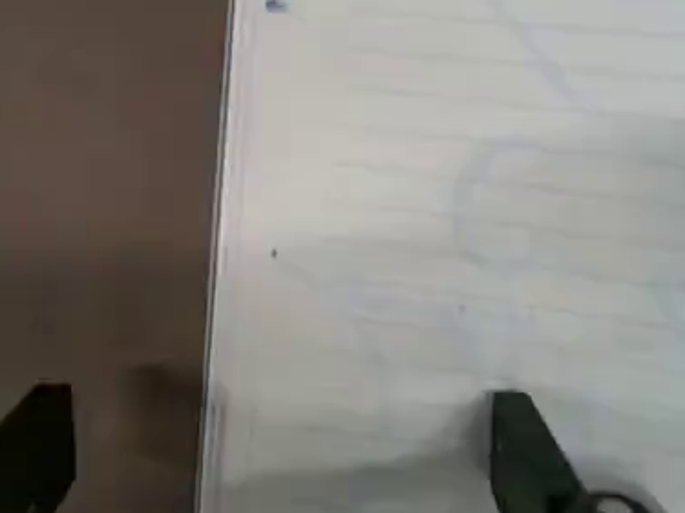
1. To center the notebook located at [565, 114] on the gripper's axis, what sideways and vertical motion is required, in cm? Format: JSON Positive means right and up.
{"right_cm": 5.7, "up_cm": 6.3}
2. What's the camera's distance to the notebook located at [565, 114], in cm? Format: JSON
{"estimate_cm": 14.2}
